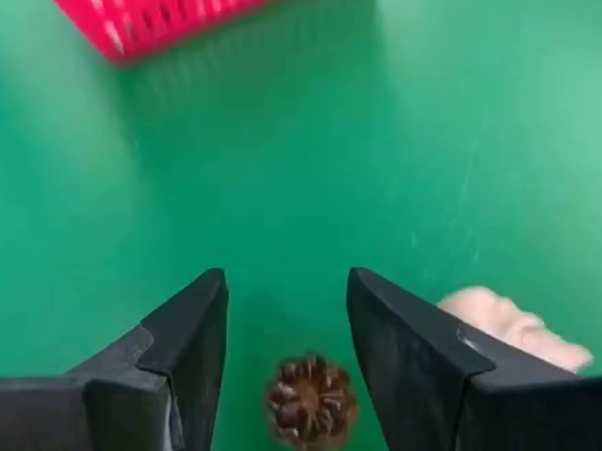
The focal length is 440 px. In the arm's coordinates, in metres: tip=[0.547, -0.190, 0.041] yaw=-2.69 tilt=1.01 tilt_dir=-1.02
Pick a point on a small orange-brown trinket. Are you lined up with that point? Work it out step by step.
Small orange-brown trinket: at (309, 400)
Where the gripper would land if lowered straight down: (291, 314)
Error right in the picture ≈ 0.003 m
Error up in the picture ≈ -0.023 m
Picture right, in the arm's axes = (cos(yaw), sin(yaw)) = (cos(-2.69), sin(-2.69)) = (-0.900, -0.436)
Picture up, in the arm's axes = (-sin(yaw), cos(yaw)) = (0.436, -0.900)
Move = error right × picture right + error up × picture up = 0.003 × (-0.900, -0.436) + (-0.023) × (0.436, -0.900) = (-0.013, 0.019) m
New position = tip + move = (0.547, -0.190) + (-0.013, 0.019) = (0.534, -0.171) m
Distance to move = √((-0.013)² + 0.019²) = 0.023 m
Lined up (within 0.02 m)? 0.023 ≥ 0.02, so no
